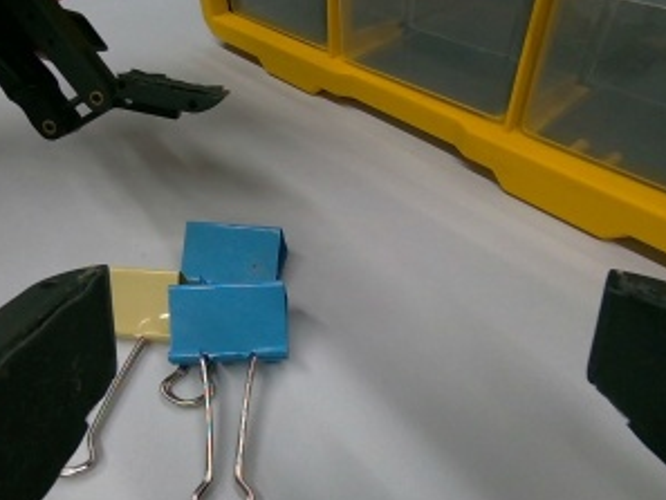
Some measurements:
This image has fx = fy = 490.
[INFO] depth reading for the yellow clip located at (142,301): 18.1 cm.
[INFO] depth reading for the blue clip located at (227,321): 17.0 cm.
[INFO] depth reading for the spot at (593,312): 18.8 cm.
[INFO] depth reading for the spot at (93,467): 15.3 cm.
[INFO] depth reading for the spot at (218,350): 16.9 cm.
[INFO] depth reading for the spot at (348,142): 27.4 cm.
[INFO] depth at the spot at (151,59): 36.9 cm.
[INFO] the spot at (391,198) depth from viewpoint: 23.9 cm.
